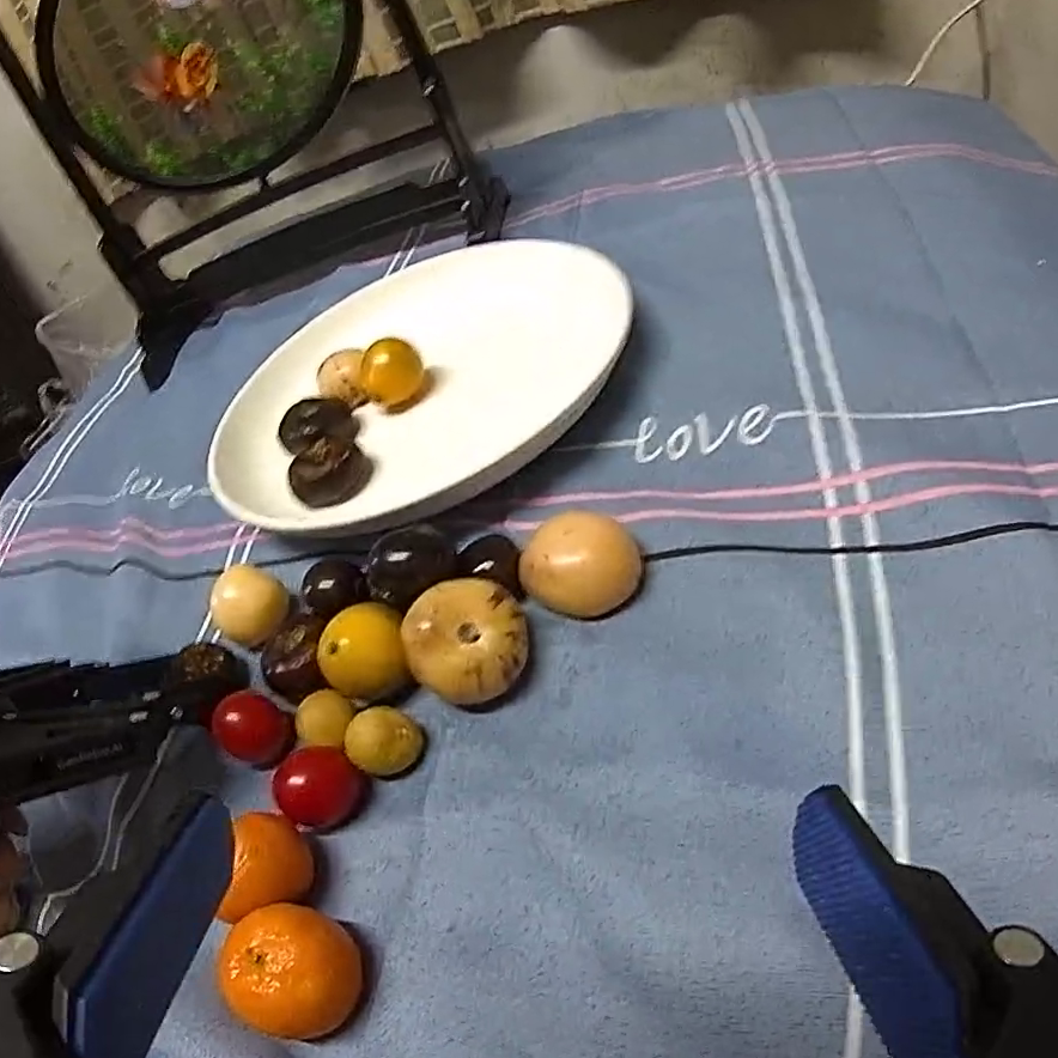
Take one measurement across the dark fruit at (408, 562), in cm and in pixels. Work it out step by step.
Real size ≈ 3.6 cm
Edges: (369, 590), (446, 537)
Size in the image = √((446 - 369)² + (590 - 537)²) = 93 px
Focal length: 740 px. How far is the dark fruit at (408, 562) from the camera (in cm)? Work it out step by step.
Distance = focal length × real size / size in the image = 740 × 3.6 / 93 = 28.6 cm
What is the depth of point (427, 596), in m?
0.27
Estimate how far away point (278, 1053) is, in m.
0.20
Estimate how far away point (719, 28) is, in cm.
84.6
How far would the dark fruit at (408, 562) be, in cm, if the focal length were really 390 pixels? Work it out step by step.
Distance = focal length × real size / size in the image = 390 × 3.6 / 93 = 15.1 cm
